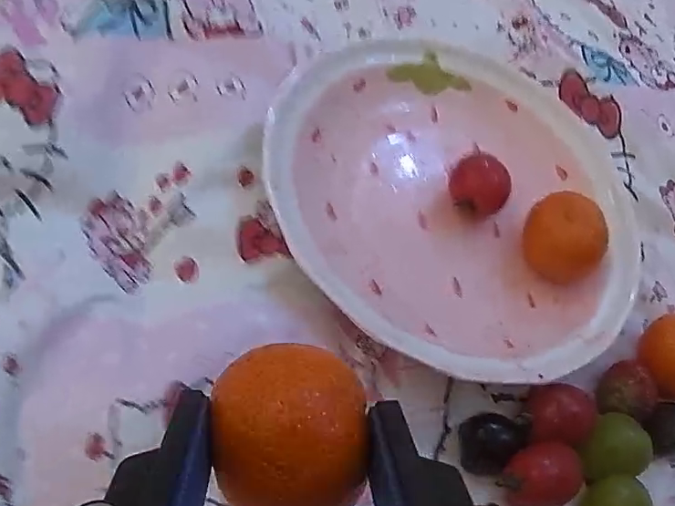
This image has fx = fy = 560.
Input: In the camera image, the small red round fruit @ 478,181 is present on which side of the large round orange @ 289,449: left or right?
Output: right
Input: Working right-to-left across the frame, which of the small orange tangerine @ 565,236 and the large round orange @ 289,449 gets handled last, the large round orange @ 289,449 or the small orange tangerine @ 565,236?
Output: the large round orange
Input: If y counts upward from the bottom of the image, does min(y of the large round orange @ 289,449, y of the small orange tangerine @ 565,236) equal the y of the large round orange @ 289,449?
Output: yes
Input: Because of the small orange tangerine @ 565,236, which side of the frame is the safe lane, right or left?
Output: left
